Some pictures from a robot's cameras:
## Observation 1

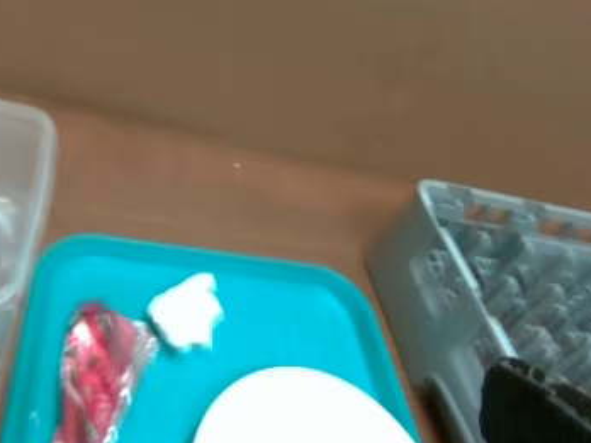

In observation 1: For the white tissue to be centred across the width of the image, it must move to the right.
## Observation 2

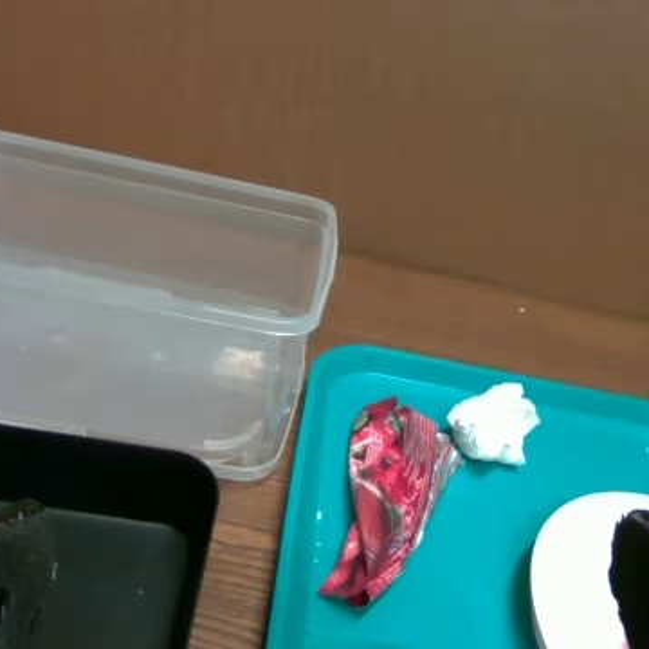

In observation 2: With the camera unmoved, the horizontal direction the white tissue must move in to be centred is left.
